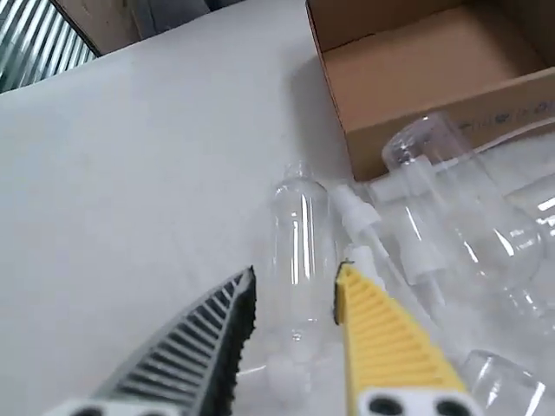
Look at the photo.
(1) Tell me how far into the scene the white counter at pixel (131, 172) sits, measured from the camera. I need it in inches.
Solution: Approximately 14.8 inches.
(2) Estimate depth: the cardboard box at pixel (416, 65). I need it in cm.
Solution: Approximately 34.5 centimetres.
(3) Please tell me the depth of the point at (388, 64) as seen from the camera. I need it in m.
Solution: Approximately 0.357 metres.
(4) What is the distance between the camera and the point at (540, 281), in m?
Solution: Approximately 0.208 metres.
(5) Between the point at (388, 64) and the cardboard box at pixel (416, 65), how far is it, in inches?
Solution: Approximately 1.0 inches.
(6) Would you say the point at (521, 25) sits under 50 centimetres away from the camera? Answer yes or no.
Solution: Yes.
